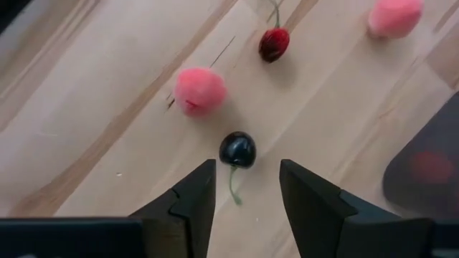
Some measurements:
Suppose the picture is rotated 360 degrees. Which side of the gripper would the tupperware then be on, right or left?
Right.
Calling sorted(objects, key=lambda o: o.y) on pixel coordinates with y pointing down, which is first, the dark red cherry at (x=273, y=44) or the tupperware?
The dark red cherry.
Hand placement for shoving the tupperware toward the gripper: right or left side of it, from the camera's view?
Right.
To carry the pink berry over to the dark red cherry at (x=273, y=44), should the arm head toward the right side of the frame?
Yes.
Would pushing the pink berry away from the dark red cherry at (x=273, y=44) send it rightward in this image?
No.
